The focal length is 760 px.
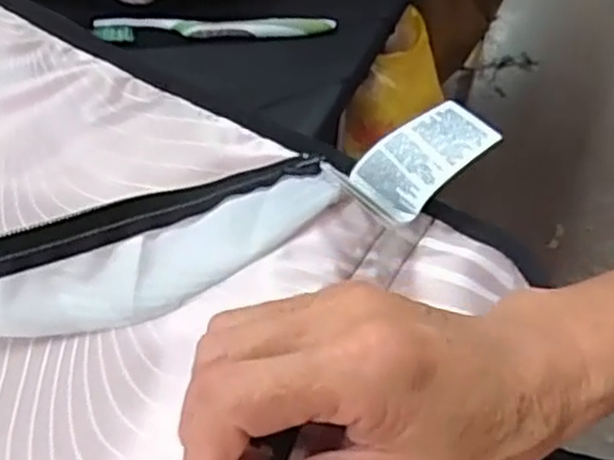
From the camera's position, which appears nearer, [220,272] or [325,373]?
[325,373]

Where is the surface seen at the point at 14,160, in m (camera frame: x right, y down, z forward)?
(-0.151, -0.036, 0.386)

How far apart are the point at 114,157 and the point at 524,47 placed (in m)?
1.634

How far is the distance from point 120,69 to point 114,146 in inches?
2.00

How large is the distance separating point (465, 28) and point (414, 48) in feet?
1.341

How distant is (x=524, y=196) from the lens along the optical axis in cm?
158.0

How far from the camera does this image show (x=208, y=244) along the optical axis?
13.11 inches

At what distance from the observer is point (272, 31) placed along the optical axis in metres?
0.587

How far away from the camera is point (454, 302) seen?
0.332 metres

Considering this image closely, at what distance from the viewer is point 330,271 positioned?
33.8 centimetres

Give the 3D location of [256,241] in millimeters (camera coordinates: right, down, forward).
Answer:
(-23, 5, 342)

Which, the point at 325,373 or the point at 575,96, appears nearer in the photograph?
the point at 325,373

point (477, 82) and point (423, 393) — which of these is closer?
point (423, 393)

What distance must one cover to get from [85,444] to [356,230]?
16.0 centimetres

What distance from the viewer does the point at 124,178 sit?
382 millimetres

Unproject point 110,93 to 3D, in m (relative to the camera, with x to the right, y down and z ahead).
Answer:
(-0.106, -0.074, 0.404)

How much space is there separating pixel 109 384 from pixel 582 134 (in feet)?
5.270

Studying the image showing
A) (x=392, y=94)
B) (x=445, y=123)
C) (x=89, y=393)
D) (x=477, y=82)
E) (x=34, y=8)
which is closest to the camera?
(x=89, y=393)

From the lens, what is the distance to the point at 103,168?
1.255 feet

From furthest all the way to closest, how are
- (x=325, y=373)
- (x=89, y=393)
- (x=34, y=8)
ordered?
(x=34, y=8), (x=89, y=393), (x=325, y=373)

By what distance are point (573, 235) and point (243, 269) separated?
4.176 ft

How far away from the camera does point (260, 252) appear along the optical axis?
0.337 meters

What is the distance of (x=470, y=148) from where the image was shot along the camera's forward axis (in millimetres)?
355
